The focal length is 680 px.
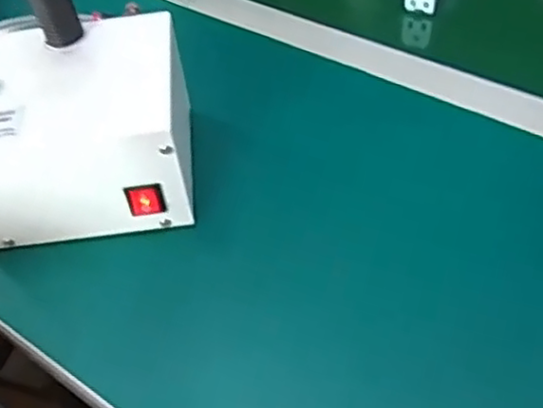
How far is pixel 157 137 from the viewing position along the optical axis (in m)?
0.43

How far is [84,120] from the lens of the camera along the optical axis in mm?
483

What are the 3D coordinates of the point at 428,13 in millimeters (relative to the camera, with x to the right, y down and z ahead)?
(150, -184, 650)

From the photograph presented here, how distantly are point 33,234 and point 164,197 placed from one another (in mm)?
105

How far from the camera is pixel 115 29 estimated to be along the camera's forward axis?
0.49 meters

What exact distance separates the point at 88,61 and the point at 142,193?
0.341ft

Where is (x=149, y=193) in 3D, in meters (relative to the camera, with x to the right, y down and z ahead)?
(-0.086, -0.008, 0.470)

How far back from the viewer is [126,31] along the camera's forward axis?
485 millimetres

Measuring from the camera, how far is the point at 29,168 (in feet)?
1.56

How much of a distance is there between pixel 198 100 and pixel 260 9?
0.18 m

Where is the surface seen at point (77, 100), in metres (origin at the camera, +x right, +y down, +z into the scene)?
(-0.140, -0.075, 0.477)

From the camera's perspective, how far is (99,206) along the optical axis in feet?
1.67

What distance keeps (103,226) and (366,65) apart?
281 mm

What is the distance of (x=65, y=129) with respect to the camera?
1.569 ft

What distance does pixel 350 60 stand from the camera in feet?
2.06

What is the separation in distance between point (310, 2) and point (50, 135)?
3.964ft

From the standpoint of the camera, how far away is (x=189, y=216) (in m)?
0.49
